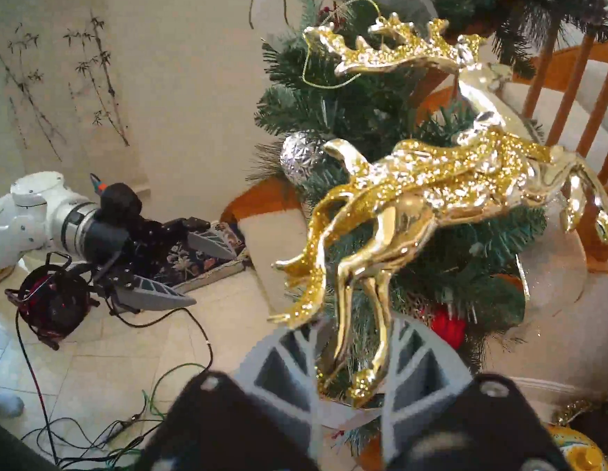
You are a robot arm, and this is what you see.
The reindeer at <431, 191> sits 11 cm from the camera.
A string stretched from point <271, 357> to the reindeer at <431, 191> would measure 7 cm.
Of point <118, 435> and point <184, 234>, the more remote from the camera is point <118, 435>.
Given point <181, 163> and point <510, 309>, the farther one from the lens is point <181, 163>.
